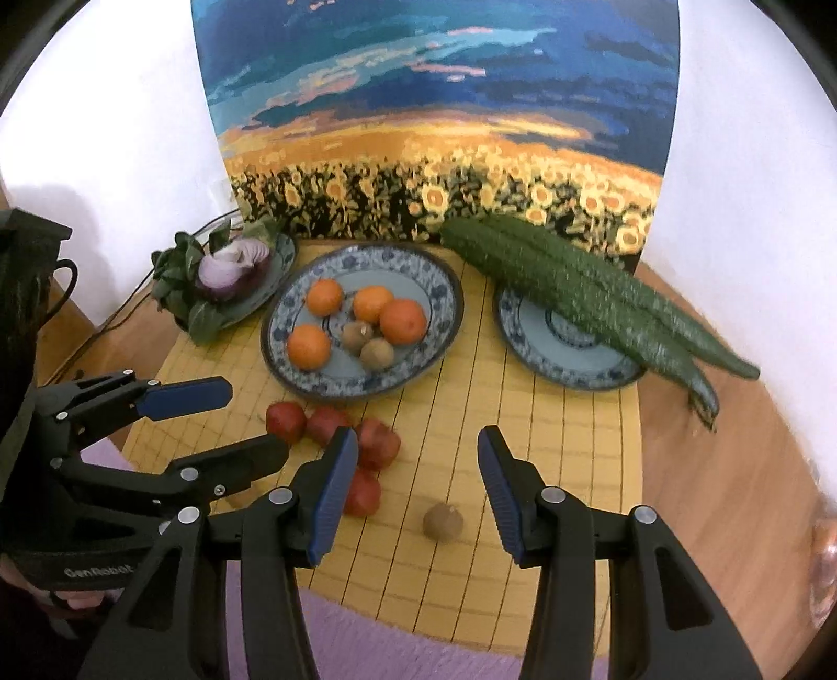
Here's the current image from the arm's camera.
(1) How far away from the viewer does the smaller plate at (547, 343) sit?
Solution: 24.0 centimetres.
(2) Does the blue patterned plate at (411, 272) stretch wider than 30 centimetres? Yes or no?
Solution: No.
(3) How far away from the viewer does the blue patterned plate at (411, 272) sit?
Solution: 29.7 centimetres.
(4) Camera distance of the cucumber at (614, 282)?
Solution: 21.5 centimetres.
